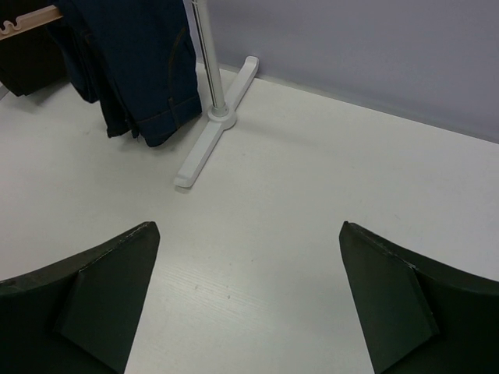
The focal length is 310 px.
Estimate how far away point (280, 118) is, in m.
0.658
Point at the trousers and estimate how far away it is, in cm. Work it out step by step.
Location: (140, 61)
Opposite edges: (68, 73), (196, 73)
Span in the image = 196 − 68 = 128 px
True span ≈ 21.8 cm
Distance from the camera = focal length × true span / span in the image = 310 × 21.8 / 128 = 52.8 cm
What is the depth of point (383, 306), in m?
0.099
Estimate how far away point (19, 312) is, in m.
0.062
